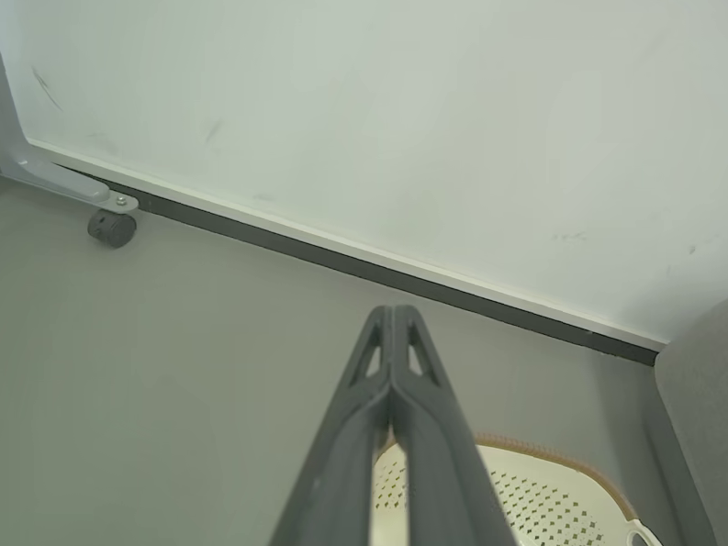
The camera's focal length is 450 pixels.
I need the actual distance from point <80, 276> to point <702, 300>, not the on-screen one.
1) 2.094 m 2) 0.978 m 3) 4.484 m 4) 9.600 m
2
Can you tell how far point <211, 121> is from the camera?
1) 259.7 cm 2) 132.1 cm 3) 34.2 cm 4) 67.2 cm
4
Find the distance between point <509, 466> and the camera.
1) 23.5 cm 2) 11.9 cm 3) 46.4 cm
3
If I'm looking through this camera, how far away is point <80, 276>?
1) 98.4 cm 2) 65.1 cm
2
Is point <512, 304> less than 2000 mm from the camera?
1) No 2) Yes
2
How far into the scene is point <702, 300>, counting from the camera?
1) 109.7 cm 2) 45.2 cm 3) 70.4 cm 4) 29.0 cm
3
